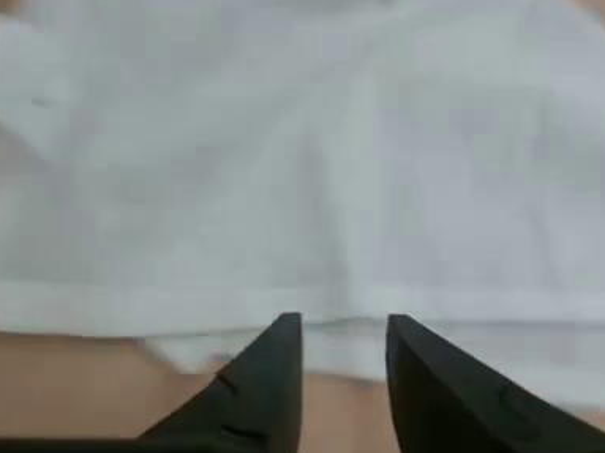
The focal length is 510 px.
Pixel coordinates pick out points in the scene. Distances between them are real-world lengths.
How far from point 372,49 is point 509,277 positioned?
11.7 cm

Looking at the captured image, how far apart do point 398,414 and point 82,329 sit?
94 millimetres

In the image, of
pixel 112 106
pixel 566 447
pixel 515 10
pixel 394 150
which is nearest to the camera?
pixel 566 447

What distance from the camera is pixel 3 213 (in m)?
0.143

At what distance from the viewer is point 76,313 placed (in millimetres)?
143

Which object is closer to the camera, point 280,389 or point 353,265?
point 280,389

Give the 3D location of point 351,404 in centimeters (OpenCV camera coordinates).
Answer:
(1.6, 6.0, 17.1)

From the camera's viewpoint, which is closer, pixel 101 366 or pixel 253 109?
pixel 101 366

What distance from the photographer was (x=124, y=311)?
14.8 centimetres

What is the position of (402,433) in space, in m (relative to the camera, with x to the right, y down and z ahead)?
(0.018, 0.037, 0.091)

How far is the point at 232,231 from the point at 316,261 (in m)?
0.032

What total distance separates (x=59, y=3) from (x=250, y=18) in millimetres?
70

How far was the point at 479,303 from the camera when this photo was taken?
0.692 ft

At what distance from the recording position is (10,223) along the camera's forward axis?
0.143 m

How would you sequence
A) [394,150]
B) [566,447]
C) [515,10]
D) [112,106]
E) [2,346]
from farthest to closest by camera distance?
[515,10] > [394,150] > [112,106] > [2,346] > [566,447]

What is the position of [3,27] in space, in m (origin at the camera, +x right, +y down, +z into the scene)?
(-0.094, -0.063, 0.161)

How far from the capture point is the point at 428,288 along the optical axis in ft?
0.663

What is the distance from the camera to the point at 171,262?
0.522 feet

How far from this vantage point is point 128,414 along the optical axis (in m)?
0.140

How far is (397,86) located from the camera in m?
0.230

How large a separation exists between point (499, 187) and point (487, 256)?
0.125 feet

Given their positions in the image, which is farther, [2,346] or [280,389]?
[2,346]

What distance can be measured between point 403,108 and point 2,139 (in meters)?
0.156
